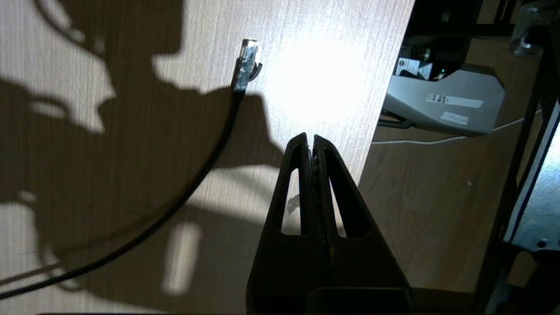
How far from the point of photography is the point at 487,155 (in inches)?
43.29

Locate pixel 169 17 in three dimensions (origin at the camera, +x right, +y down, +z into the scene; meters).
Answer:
(-0.073, -0.092, 0.199)

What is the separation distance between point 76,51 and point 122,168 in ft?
0.274

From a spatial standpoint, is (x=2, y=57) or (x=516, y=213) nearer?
(x=2, y=57)

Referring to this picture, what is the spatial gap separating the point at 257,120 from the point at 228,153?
0.034m

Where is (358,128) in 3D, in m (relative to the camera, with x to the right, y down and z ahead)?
(0.062, -0.023, 0.240)

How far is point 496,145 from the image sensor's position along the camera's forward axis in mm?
1088

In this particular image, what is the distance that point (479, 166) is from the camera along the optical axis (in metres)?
1.109

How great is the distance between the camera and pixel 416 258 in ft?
3.910

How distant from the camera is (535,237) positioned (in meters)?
0.233

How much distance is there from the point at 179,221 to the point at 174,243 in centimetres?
2.0

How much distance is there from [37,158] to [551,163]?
0.371 m

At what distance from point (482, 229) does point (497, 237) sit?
1172 mm

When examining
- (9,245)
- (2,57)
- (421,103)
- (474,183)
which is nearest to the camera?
(2,57)

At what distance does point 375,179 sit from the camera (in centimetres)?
104.3

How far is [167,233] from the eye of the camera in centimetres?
24.5

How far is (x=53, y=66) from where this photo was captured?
19.8 cm

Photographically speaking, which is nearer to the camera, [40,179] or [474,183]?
[40,179]

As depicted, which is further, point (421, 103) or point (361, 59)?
point (421, 103)

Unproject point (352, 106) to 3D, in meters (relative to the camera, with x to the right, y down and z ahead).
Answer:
(0.056, -0.039, 0.234)

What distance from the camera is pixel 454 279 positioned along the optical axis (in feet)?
4.198

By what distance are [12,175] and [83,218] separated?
0.054m

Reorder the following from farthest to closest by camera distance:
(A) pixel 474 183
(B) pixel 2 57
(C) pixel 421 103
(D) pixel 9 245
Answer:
(A) pixel 474 183
(C) pixel 421 103
(D) pixel 9 245
(B) pixel 2 57
